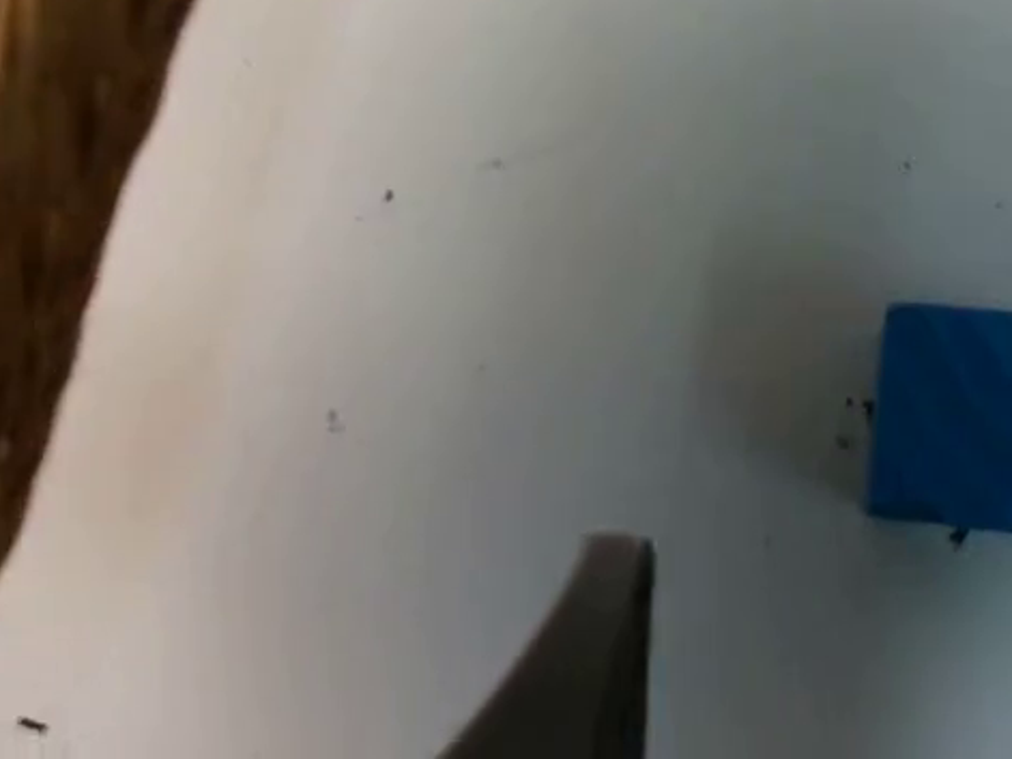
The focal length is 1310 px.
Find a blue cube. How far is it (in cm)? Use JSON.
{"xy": [987, 441], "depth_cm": 27.8}
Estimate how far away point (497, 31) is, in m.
0.36
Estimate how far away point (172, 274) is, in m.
0.36
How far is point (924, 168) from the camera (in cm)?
34.0
